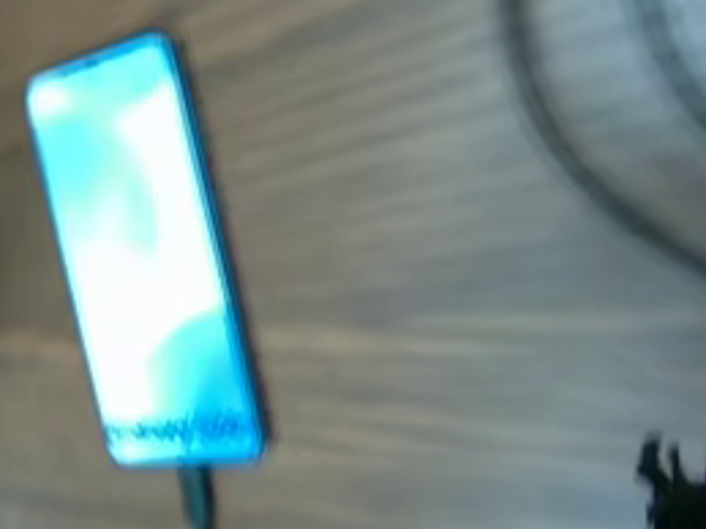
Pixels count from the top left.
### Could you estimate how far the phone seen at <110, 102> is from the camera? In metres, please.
0.333 metres

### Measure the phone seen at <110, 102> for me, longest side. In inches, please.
6.2 inches

